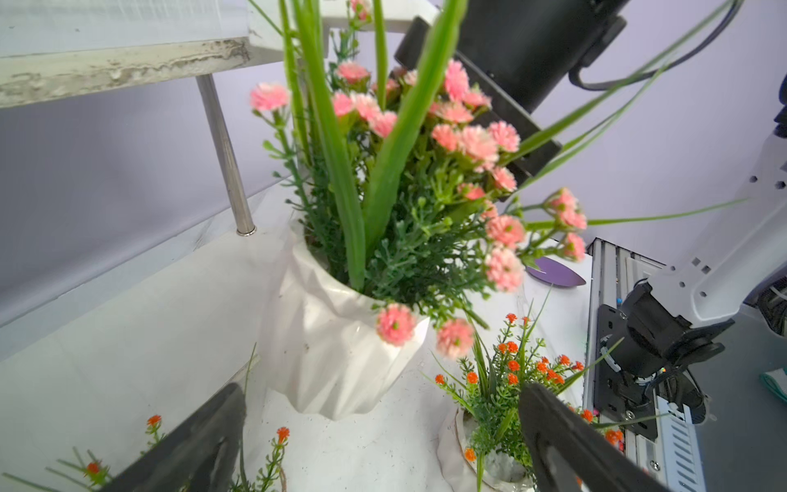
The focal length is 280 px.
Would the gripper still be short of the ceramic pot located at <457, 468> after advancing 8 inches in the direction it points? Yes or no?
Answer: no
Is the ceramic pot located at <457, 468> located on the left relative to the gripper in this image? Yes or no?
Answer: no
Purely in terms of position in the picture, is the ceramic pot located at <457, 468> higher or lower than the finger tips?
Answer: lower
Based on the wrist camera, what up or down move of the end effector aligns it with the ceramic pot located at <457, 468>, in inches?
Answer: 9.1 inches down
